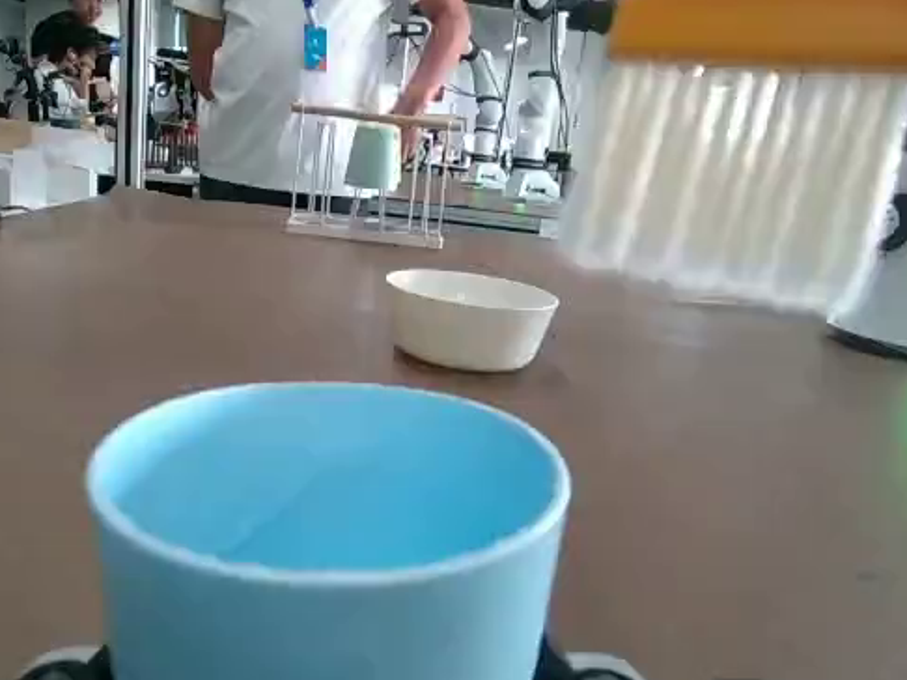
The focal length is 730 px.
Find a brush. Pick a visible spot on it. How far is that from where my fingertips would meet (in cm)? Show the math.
Where the fingertips would meet: pixel (343, 598), depth ~ 15.6 cm
Brush: pixel (775, 55), depth ~ 22.4 cm
Forward = object depth - fingertip depth = 22.4 - 15.6 = 6.8 cm
Right of the fingertips ~ 13.1 cm
Down from the fingertips ~ -14.7 cm
Distance = sqrt(forward**2 + right**2 + down**2) = sqrt(6.8**2 + 13.1**2 + (-14.7)**2) = 20.8 cm
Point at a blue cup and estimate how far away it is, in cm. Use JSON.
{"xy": [331, 553], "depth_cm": 13.9}
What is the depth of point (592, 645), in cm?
21.2
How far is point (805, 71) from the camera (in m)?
0.223
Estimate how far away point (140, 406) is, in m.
0.350
